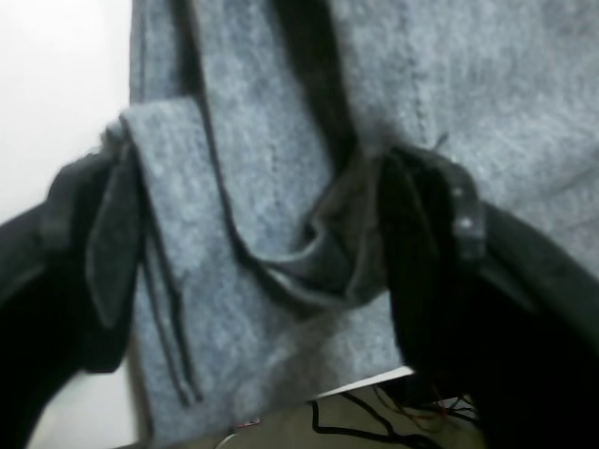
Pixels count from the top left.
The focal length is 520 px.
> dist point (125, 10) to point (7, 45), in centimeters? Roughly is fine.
About 3 centimeters.
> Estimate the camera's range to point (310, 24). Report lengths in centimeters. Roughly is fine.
About 12 centimeters.
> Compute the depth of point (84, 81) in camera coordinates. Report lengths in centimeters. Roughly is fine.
About 12 centimeters.
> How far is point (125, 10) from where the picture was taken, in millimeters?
About 120 millimeters.
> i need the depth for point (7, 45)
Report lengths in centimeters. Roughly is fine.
About 11 centimeters.
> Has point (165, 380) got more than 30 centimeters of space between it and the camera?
No.
